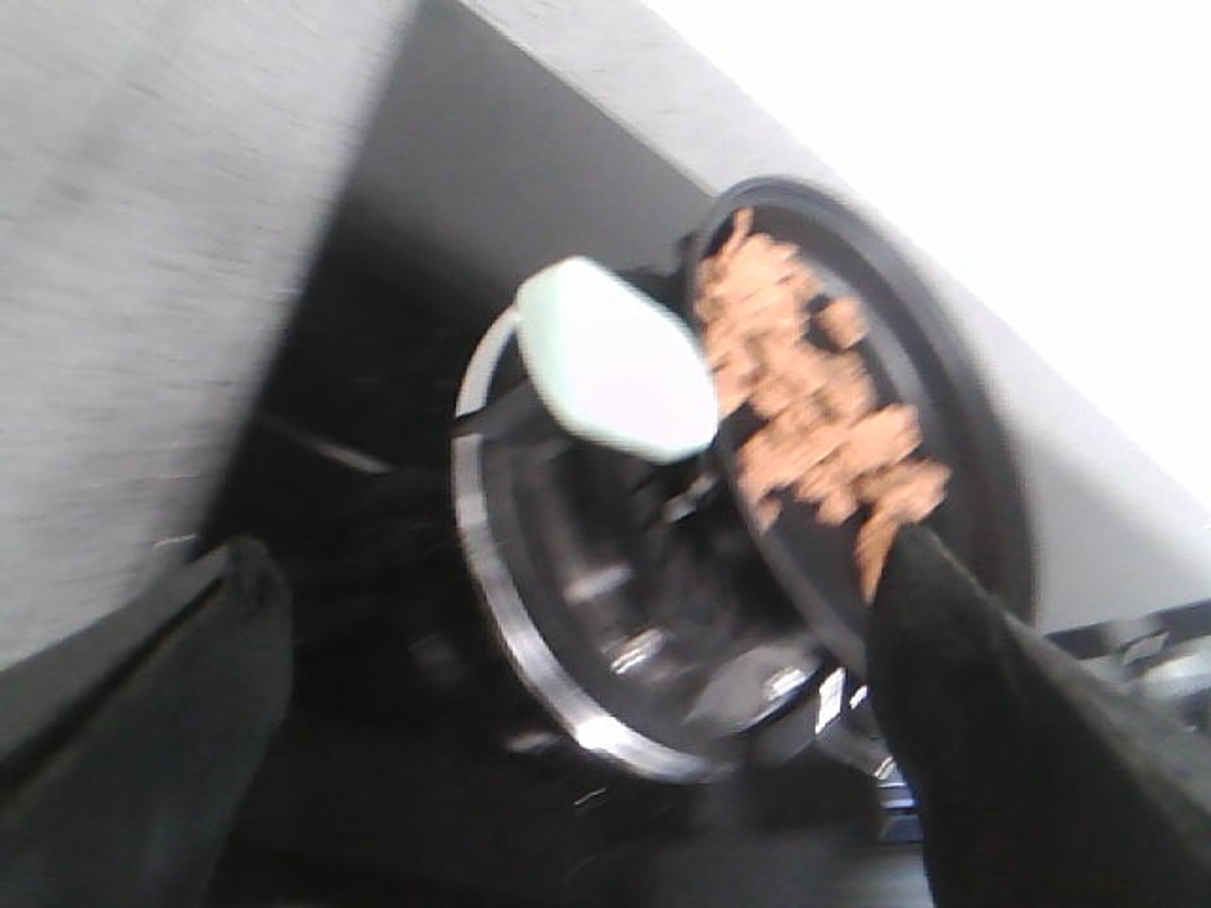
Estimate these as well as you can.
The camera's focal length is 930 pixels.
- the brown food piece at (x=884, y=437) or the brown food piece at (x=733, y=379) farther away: The brown food piece at (x=884, y=437)
